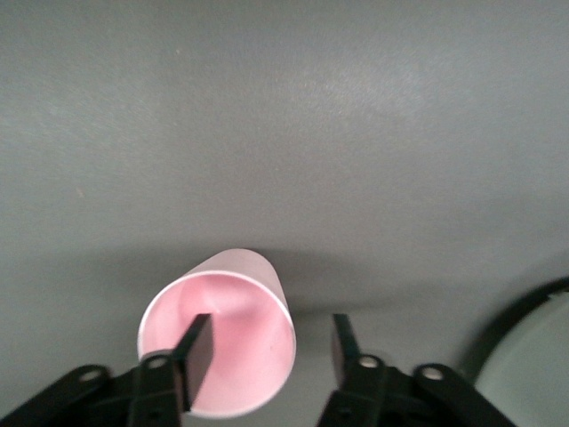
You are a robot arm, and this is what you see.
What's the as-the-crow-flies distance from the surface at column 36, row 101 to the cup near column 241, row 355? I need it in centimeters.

21.2 centimeters

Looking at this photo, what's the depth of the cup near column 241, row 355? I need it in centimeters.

20.0 centimeters

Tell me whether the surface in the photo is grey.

Yes, it's grey.

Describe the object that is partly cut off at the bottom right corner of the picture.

It is a round, pale greyish-green object with a dark rim, only partly in view.

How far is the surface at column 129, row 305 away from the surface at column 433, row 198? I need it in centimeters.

22.8 centimeters

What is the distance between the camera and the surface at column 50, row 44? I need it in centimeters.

22.2 centimeters

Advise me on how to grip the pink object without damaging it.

Close the jaws gently on its wall or sides, since squeezing too hard could deform it.

